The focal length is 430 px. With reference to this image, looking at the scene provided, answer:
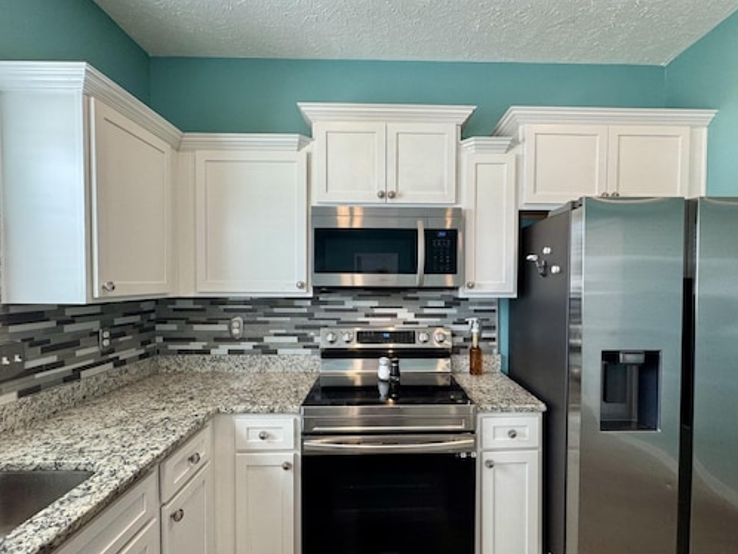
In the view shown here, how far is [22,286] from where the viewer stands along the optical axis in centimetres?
157

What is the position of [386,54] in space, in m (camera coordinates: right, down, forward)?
(0.10, -1.24, 2.44)

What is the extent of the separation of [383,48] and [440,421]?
1.97 m

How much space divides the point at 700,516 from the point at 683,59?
2297 millimetres

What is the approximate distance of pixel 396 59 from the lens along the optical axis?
251cm

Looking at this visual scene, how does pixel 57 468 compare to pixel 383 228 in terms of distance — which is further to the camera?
pixel 383 228

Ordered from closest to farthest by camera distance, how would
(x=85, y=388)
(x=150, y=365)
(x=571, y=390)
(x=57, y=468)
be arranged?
1. (x=57, y=468)
2. (x=571, y=390)
3. (x=85, y=388)
4. (x=150, y=365)

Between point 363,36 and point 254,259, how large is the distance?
4.23 feet

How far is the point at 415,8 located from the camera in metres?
2.02

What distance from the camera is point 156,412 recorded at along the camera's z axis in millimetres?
1779

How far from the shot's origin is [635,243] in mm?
1568

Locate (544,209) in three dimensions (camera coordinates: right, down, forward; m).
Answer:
(0.91, -0.34, 2.18)

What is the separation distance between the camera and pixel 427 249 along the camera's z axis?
2153 mm

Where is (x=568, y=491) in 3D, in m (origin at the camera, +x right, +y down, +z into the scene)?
(0.80, 0.86, 1.65)

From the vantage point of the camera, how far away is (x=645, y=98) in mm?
2498

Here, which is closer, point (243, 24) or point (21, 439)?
point (21, 439)

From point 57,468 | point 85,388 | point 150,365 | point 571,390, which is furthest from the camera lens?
point 150,365

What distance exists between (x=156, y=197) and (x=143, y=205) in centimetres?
12

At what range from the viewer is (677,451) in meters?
1.56

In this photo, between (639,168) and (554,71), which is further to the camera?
(554,71)

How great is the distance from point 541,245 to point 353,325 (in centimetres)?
111

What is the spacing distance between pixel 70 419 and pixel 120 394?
0.37m

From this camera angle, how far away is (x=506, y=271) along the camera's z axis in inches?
86.1
